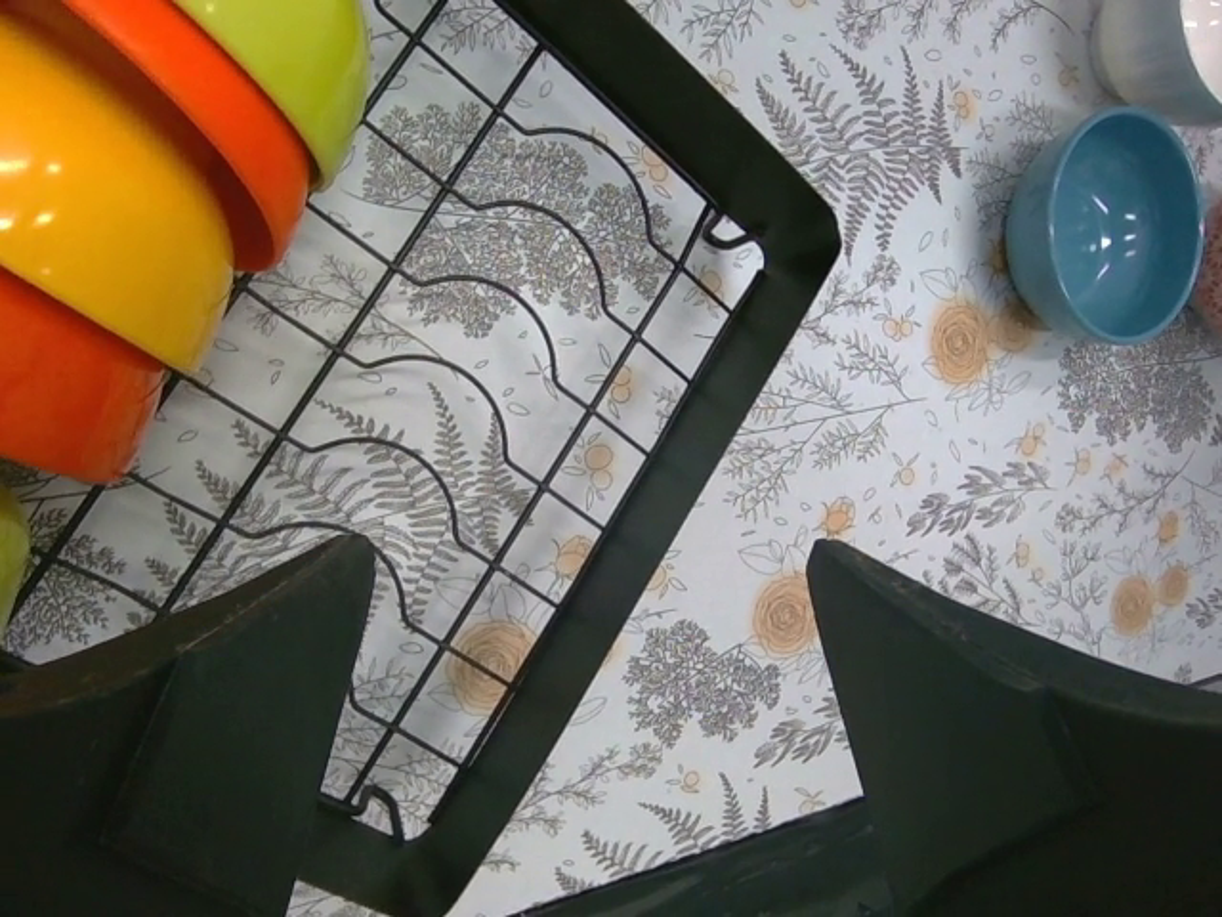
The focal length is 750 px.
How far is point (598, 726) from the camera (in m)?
0.34
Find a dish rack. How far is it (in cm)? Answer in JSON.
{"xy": [537, 530], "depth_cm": 31.7}
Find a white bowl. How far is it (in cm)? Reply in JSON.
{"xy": [1156, 48], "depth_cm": 36.3}
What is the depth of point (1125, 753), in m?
0.06
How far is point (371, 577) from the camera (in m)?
0.15
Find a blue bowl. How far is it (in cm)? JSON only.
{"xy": [1104, 220], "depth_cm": 40.6}
